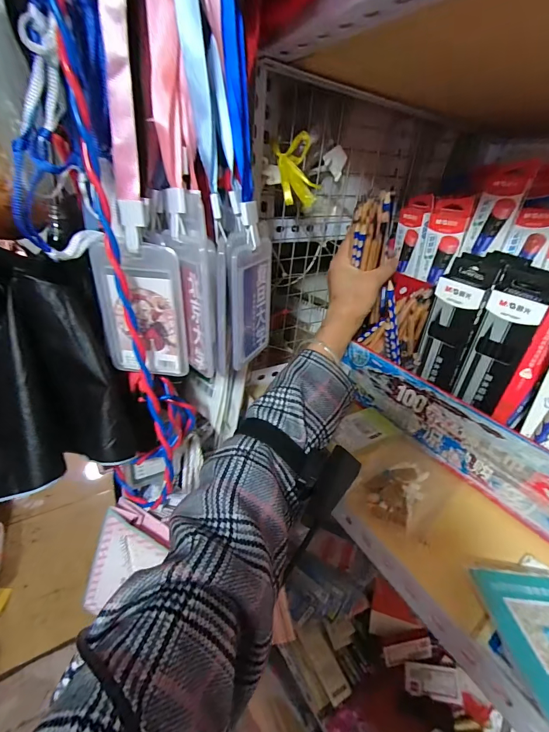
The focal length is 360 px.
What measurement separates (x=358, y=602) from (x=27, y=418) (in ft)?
1.81

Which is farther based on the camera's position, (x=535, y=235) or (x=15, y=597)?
(x=15, y=597)

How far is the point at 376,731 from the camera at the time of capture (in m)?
0.47

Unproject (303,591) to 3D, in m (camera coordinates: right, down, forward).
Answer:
(0.045, 0.354, 0.559)

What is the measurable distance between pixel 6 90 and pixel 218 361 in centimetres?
27.9

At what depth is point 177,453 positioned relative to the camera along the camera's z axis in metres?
0.49

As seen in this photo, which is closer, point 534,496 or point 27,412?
point 27,412

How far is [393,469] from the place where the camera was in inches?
15.98

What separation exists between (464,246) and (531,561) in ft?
1.21

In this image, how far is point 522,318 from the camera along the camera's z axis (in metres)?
0.34

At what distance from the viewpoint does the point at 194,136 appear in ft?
0.84

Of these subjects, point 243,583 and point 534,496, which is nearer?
point 243,583

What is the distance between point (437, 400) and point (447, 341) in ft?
0.23

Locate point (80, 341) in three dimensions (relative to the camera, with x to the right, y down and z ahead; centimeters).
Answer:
(-15.8, -2.0, 29.1)

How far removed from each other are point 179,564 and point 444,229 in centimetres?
49.6

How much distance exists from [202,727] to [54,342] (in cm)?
27.3

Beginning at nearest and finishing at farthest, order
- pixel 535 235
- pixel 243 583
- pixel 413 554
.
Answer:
pixel 243 583
pixel 413 554
pixel 535 235

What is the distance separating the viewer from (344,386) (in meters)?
0.37

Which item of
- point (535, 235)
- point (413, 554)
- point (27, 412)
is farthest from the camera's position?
point (535, 235)

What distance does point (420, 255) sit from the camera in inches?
20.29

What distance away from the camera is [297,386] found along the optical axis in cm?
34.0

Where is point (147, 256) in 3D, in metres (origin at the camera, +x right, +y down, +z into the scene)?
(-0.096, -0.083, 0.270)

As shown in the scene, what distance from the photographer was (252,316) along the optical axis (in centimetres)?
33.6
